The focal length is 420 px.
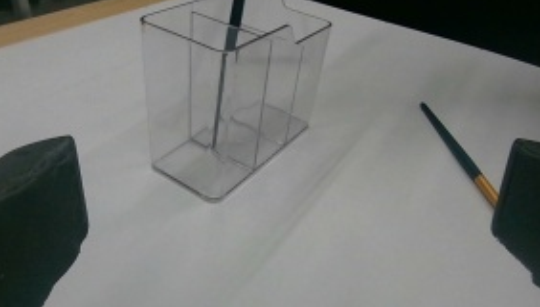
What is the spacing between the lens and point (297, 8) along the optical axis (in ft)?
2.043

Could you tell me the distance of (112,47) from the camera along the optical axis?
431 mm

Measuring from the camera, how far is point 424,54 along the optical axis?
0.521 metres

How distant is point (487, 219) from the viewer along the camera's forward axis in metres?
0.281

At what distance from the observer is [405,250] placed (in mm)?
249

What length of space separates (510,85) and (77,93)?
1.479ft

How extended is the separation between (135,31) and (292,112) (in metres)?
0.262

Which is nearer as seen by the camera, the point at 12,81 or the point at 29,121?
the point at 29,121

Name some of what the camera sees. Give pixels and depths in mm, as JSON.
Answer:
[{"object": "box", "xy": [238, 94], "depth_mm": 227}]

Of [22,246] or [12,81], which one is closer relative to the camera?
[22,246]

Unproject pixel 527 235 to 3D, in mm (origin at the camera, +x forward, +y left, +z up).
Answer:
(74, -46, -15)

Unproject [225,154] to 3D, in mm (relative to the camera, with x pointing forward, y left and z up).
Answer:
(244, 27, -1)

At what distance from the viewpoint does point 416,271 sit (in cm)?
23.6

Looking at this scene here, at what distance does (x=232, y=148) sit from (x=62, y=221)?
177 mm

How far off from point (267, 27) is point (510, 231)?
0.274 metres

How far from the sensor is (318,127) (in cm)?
35.1

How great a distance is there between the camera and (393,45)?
21.20 inches

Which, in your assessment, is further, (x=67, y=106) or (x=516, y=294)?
(x=67, y=106)
